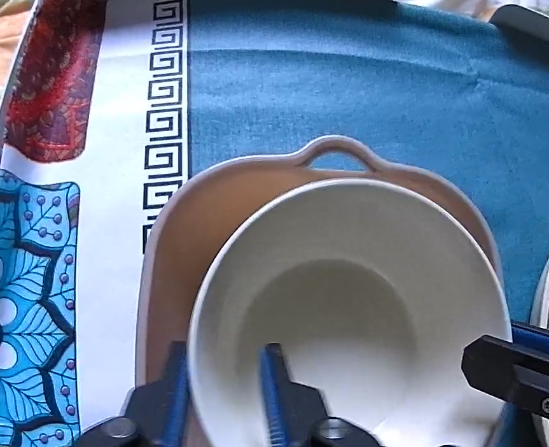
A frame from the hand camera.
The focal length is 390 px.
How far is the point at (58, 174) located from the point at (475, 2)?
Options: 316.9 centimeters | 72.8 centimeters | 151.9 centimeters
72.8 centimeters
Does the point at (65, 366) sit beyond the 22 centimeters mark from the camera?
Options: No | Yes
No
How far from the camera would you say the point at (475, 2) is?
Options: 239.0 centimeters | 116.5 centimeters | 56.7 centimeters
56.7 centimeters
